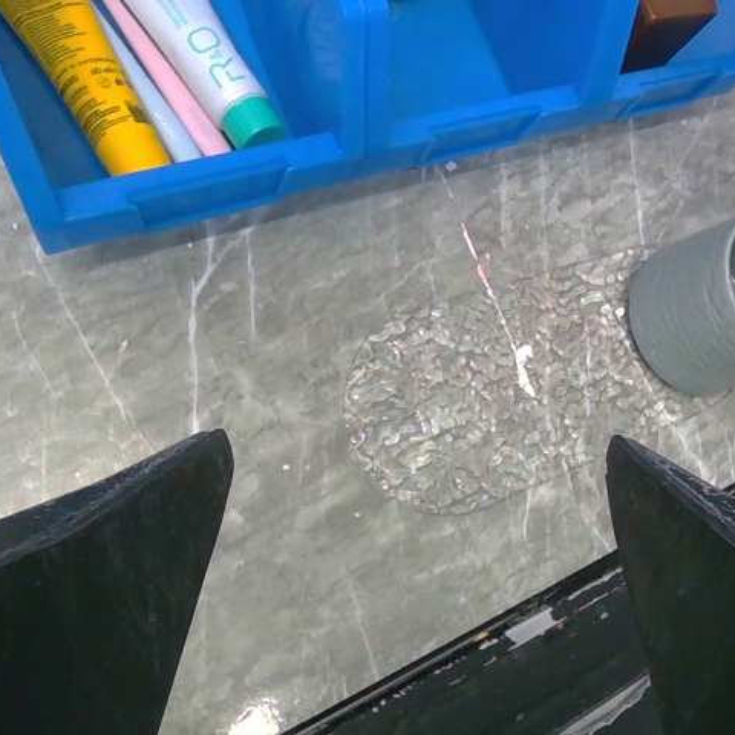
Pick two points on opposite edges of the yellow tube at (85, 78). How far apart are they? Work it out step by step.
True size ≈ 3.1 cm
Endpoints: (62, 95), (115, 59)
Size in pixels = sqrt((115 - 62)^2 + (95 - 59)^2) = 64 px
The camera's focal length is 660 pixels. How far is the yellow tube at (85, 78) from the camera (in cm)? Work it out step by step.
Depth = focal length * true size / size in pixels = 660 * 3.1 / 64 = 32.0 cm
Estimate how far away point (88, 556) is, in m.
0.09
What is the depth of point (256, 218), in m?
0.36
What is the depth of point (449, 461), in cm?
37.0
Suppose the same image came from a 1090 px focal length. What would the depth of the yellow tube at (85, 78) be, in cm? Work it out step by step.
Depth = focal length * true size / size in pixels = 1090 * 3.1 / 64 = 52.8 cm
